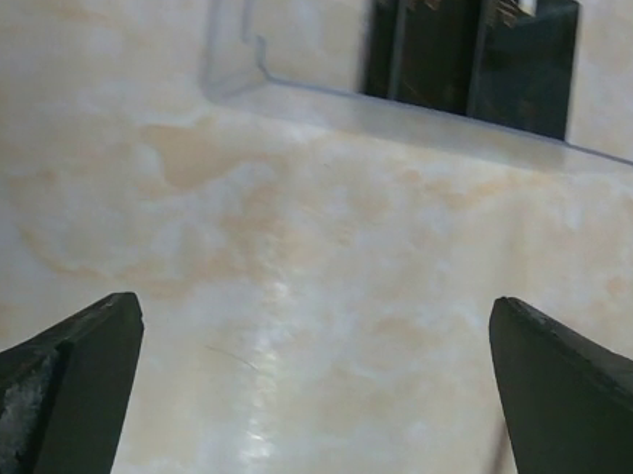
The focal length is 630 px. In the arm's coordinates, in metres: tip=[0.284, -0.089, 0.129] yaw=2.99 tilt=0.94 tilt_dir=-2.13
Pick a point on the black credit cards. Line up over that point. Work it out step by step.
Black credit cards: pixel (476, 36)
Spot straight below the gripper: (174, 273)
Error right in the picture ≈ 0.139 m
Error up in the picture ≈ 0.107 m
Picture right, in the arm's axes = (cos(yaw), sin(yaw)) = (cos(2.99), sin(2.99)) = (-0.989, 0.151)
Picture up, in the arm's axes = (-sin(yaw), cos(yaw)) = (-0.151, -0.989)
Move = error right × picture right + error up × picture up = 0.139 × (-0.989, 0.151) + 0.107 × (-0.151, -0.989) = (-0.154, -0.085) m
Target = tip + move = (0.284, -0.089) + (-0.154, -0.085) = (0.130, -0.174) m
Length of the move = √((-0.154)² + (-0.085)²) = 0.176 m
Already lined up (within 0.02 m)? 0.176 ≥ 0.02, so no
